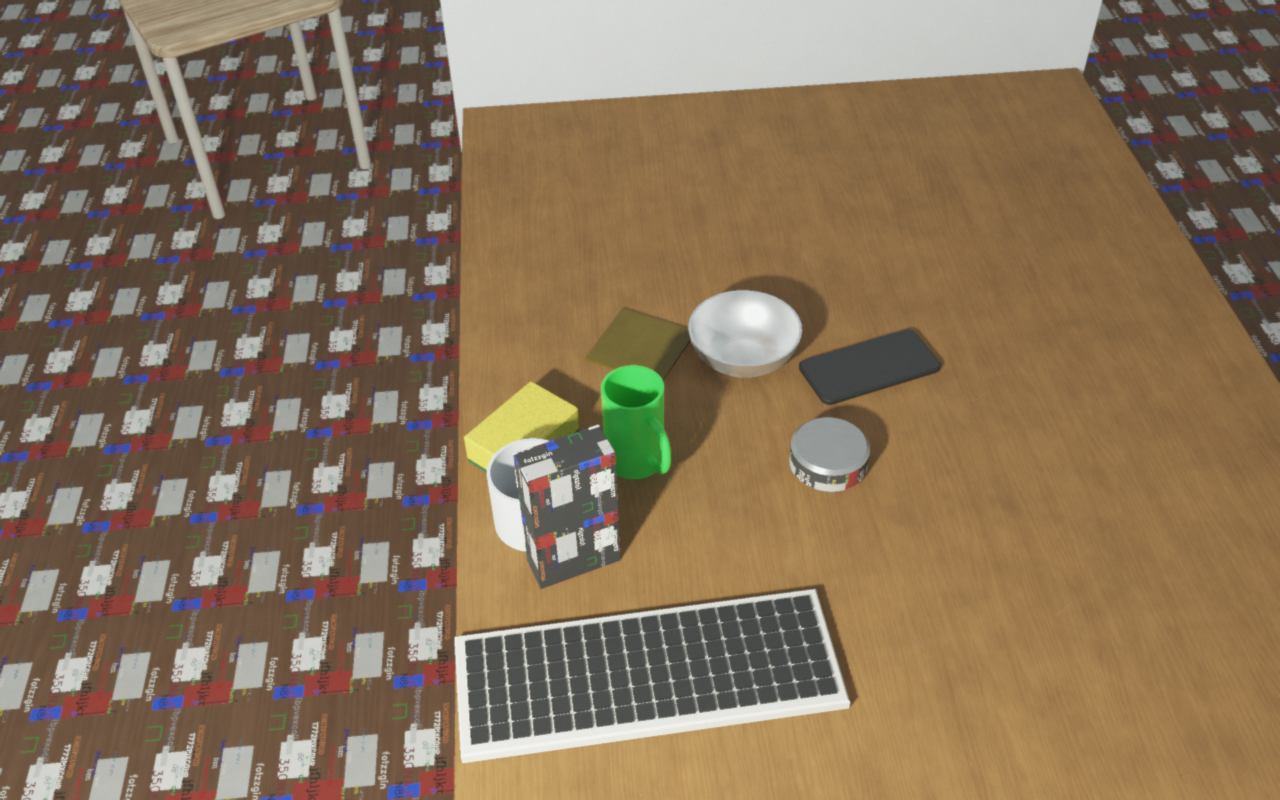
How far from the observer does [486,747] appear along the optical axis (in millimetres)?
1139

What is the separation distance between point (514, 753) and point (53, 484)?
65.92 inches

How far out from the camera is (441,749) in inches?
80.37

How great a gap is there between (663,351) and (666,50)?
580 mm

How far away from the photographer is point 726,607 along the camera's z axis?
1.24 metres

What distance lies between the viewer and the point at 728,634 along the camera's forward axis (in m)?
1.22

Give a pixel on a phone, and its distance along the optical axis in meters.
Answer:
[869,367], 1.485 meters

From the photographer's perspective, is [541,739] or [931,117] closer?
[541,739]

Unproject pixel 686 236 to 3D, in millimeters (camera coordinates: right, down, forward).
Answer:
(62, -217, 1678)

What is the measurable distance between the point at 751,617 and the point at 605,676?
6.12 inches

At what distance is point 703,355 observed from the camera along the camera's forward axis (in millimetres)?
1455

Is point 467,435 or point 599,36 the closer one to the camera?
point 467,435

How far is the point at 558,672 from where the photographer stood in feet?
3.90

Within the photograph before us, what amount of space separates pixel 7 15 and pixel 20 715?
251.7cm

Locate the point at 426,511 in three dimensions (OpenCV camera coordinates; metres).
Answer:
(-0.404, 0.211, 2.393)

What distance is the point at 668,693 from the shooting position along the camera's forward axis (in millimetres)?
1171

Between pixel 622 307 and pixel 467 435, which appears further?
pixel 622 307

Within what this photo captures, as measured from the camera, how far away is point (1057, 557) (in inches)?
50.98

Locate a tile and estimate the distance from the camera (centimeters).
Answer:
(640,343), 152.8 centimeters
